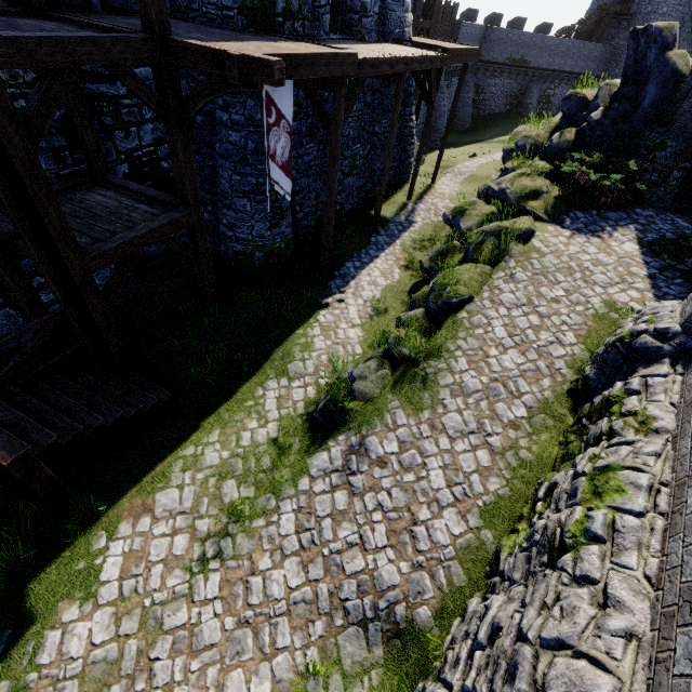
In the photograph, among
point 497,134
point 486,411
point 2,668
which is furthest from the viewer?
point 497,134

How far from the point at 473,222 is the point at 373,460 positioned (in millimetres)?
9597

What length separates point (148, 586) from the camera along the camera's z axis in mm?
5422

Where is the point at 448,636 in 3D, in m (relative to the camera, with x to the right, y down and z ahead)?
(1.48, 4.20, 5.01)

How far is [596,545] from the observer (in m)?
3.69

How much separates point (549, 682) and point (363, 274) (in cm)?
1090

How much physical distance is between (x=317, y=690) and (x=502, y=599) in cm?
290

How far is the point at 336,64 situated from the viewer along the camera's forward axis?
7789 mm

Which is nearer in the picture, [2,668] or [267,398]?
[2,668]

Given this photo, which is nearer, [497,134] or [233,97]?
[233,97]

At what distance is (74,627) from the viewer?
4965 millimetres

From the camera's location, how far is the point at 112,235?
7.17 meters

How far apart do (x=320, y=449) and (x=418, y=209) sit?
44.8 feet

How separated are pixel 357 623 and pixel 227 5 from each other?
13756 millimetres

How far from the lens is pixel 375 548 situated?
5.85 metres

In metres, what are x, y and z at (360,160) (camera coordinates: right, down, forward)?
(0.64, -8.11, 15.14)

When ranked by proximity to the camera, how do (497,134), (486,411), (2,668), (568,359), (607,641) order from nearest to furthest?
(607,641)
(2,668)
(486,411)
(568,359)
(497,134)

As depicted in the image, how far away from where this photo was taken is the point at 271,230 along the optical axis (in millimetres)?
11000

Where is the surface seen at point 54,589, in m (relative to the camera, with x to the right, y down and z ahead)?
(-4.40, 3.68, 5.23)

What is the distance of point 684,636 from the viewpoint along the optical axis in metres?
2.61

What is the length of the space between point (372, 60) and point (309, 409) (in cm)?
918

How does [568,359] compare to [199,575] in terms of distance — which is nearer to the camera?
[199,575]

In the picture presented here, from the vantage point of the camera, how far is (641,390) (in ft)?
17.6
